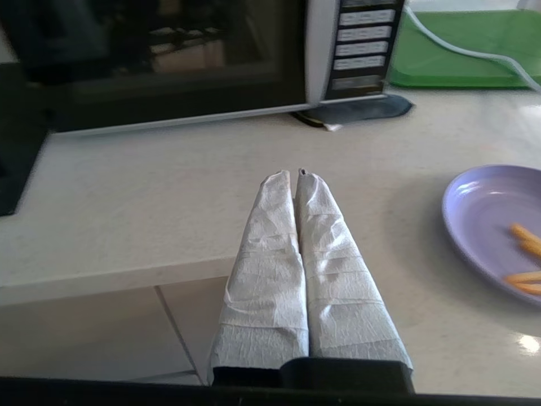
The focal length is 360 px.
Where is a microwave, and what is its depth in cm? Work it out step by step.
Pixel: (135, 64)
Opposite edges: (21, 67), (387, 67)
Size in the image = 387 - 21 = 366 px
Real size ≈ 48.0 cm
Depth = focal length * real size / size in the image = 360 * 48.0 / 366 = 47.2 cm
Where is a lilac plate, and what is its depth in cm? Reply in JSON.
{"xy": [501, 195], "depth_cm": 44.0}
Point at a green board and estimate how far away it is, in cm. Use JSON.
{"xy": [514, 32], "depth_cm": 68.1}
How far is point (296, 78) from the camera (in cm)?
49.9
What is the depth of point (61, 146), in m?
0.548
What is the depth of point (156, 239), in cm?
41.9
